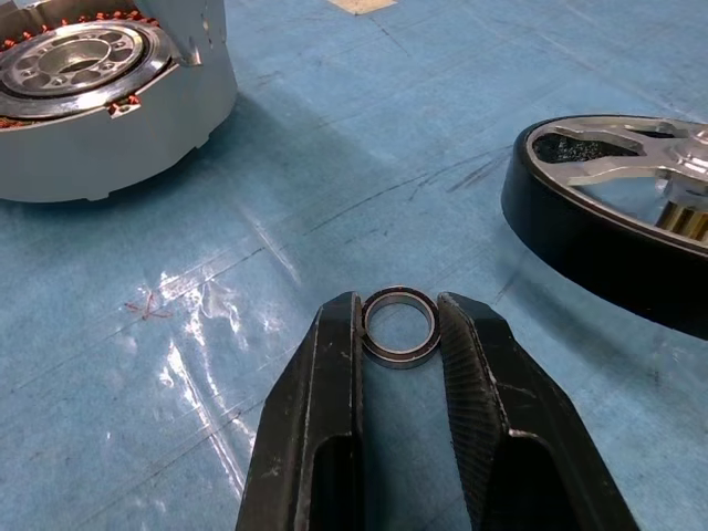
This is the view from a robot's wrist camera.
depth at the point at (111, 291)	11.7 cm.
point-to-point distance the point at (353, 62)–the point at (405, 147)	6.2 cm.
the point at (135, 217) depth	13.3 cm.
